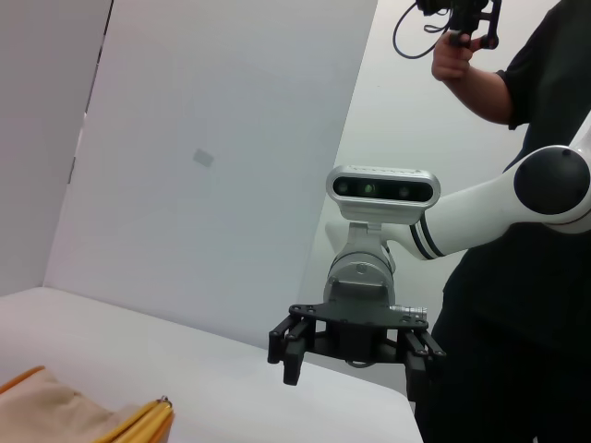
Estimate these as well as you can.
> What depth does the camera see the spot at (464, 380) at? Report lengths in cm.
around 91.8cm
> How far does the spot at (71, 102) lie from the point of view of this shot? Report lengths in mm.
around 849mm
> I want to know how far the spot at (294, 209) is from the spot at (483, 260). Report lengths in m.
around 0.321m
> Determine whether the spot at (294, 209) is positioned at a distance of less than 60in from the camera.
yes
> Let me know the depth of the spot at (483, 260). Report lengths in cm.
around 91.7cm
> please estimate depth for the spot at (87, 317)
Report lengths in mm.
around 803mm
